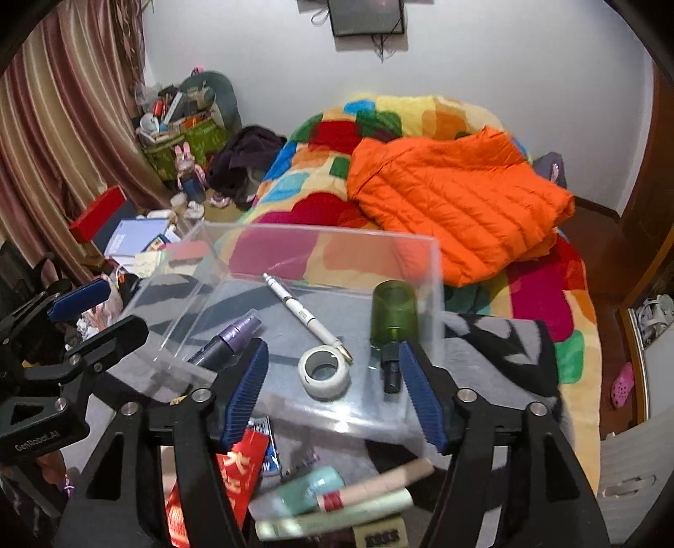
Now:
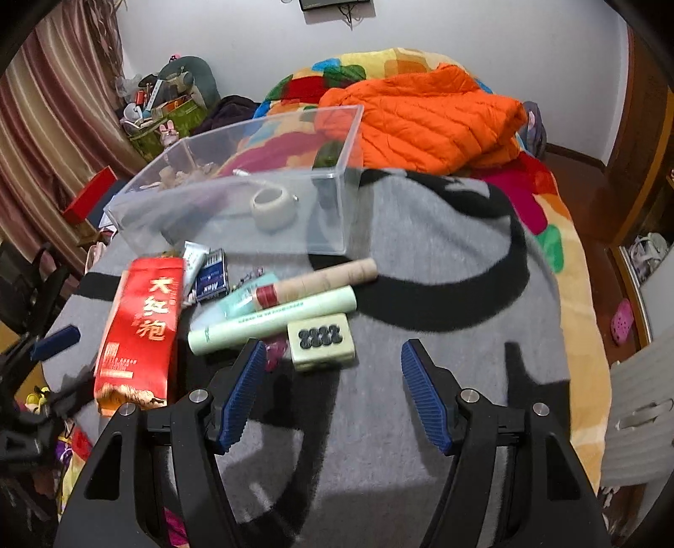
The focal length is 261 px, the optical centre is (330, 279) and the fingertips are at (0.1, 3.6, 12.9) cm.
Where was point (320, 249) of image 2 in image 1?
[378, 437]
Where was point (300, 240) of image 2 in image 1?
[356, 418]
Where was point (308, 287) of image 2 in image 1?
[372, 495]
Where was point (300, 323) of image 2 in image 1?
[365, 529]
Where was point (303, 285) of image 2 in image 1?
[367, 493]
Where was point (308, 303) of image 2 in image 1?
[371, 508]
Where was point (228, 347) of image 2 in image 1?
[294, 539]
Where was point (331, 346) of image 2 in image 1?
[389, 543]
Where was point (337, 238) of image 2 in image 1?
[396, 423]
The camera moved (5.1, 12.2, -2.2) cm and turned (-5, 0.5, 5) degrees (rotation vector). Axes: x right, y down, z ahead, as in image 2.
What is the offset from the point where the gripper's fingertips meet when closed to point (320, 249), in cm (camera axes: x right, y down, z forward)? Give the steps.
Same point in image 1: (378, 437)
Lens distortion: too large to triangulate
Depth by eye ≈ 19.6 cm
Right of the camera = (x - centre x) * depth / focal length = (320 - 330) * 19.6 / 261 = -0.8 cm
Down from the camera = (y - centre y) * depth / focal length = (249 - 279) * 19.6 / 261 = -2.3 cm
Offset = (right, down, depth) - fingertips = (-0.8, -2.3, 19.6) - (0.1, 3.6, 12.9) = (-0.9, -5.9, 6.7) cm
If I closed now, would that point be between the fingertips? no
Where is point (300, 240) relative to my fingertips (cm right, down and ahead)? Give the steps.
Same point in image 1: (356, 418)
Lens distortion: too large to triangulate
Depth by eye ≈ 19.1 cm
Right of the camera = (x - centre x) * depth / focal length = (300 - 330) * 19.1 / 261 = -2.2 cm
Down from the camera = (y - centre y) * depth / focal length = (240 - 279) * 19.1 / 261 = -2.9 cm
Offset = (right, down, depth) - fingertips = (-2.2, -2.9, 19.1) - (0.1, 3.6, 12.9) = (-2.3, -6.5, 6.2) cm
If I closed now, would that point be between the fingertips? no
